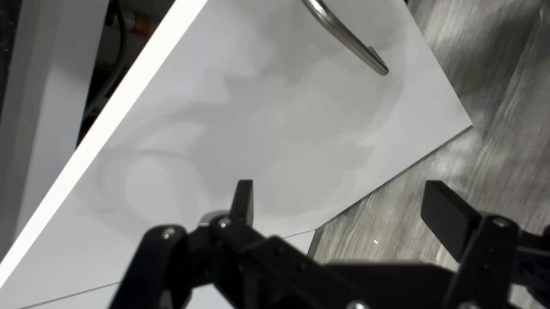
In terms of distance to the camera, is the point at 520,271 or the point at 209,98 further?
the point at 209,98

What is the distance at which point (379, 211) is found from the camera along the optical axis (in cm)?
89.1

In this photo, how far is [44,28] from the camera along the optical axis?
0.280 m

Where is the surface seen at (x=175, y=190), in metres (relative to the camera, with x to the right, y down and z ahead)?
(-0.093, 0.032, 0.286)

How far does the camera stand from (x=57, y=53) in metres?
0.299

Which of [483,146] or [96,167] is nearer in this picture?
[96,167]

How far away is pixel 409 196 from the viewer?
85.1 centimetres

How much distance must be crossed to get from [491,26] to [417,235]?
1.809ft

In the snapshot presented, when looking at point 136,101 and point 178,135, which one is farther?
point 178,135

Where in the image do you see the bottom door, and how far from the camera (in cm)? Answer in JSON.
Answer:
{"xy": [292, 171], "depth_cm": 39.6}

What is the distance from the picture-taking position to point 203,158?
262 millimetres

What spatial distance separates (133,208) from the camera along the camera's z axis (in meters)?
0.277

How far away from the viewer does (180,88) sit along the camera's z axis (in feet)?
0.597

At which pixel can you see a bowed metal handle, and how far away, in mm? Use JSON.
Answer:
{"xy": [342, 33], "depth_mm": 167}

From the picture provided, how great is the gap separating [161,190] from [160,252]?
0.187 m

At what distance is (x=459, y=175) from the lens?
2.604 feet

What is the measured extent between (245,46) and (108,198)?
6.33 inches

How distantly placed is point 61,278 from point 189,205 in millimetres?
152

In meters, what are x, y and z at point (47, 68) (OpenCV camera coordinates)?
(-0.215, -0.081, 0.295)
